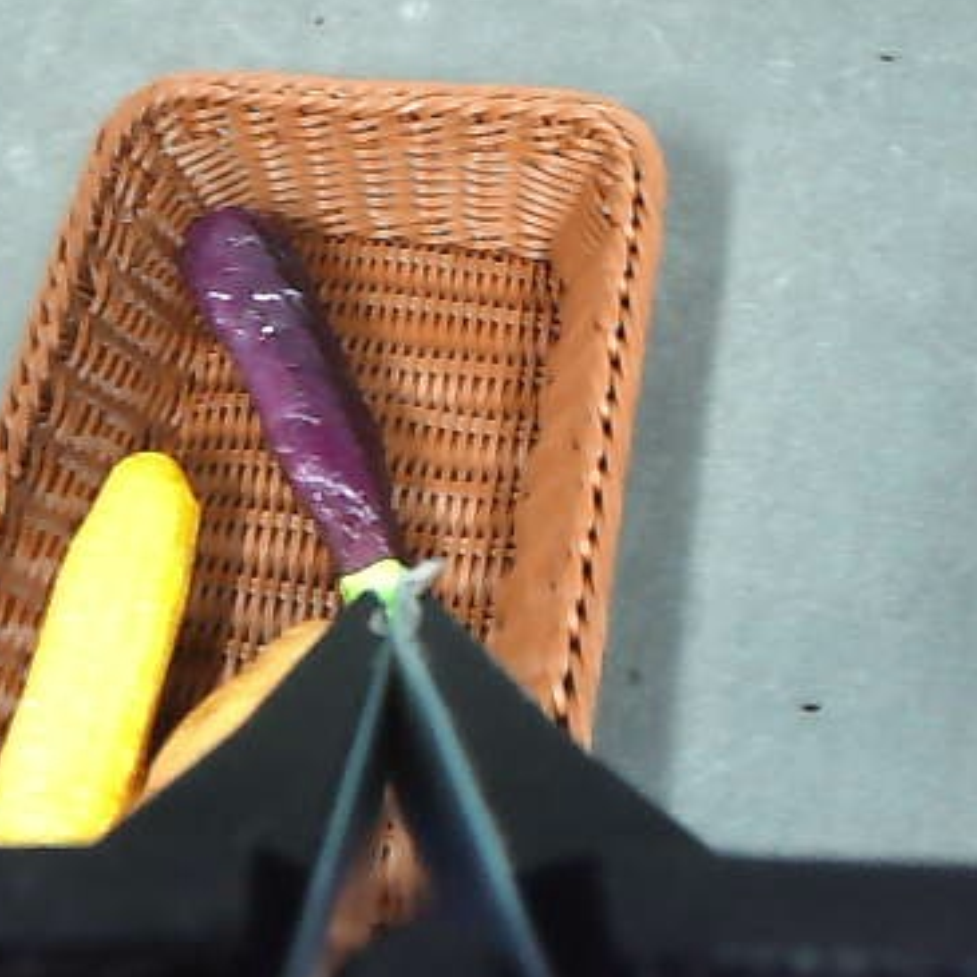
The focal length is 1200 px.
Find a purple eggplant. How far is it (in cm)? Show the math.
Location: (247, 279)
Opposite edges: (257, 408), (345, 363)
Size in the image = √((345 − 257)² + (408 − 363)²) = 99 px
Physical size ≈ 3.1 cm
Distance = focal length × physical size ÷ size in the image = 1200 × 3.1 ÷ 99 = 37.6 cm
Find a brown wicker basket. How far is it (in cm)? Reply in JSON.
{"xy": [475, 226], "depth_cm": 42.9}
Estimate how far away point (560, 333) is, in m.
0.415
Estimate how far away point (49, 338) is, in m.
0.387
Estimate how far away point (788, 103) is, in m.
0.453
